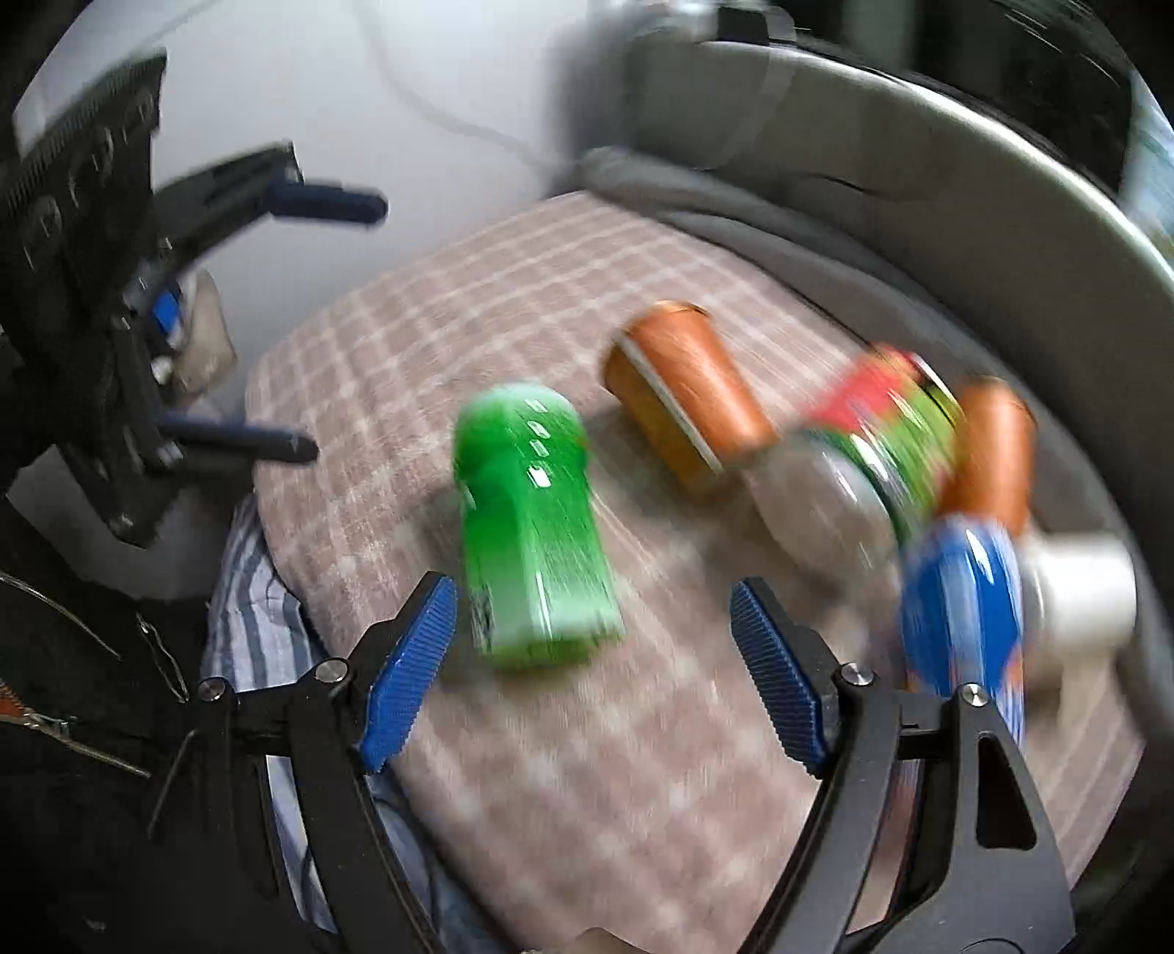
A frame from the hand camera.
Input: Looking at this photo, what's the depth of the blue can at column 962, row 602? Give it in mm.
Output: 127 mm.
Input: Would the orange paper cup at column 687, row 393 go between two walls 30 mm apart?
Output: No.
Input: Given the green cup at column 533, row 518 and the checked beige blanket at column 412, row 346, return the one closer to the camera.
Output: The green cup.
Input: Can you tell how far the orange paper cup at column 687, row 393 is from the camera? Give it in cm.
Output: 20.0 cm.
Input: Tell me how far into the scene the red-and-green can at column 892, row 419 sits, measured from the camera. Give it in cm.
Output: 15.1 cm.
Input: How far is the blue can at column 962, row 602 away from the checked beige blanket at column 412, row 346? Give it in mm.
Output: 371 mm.
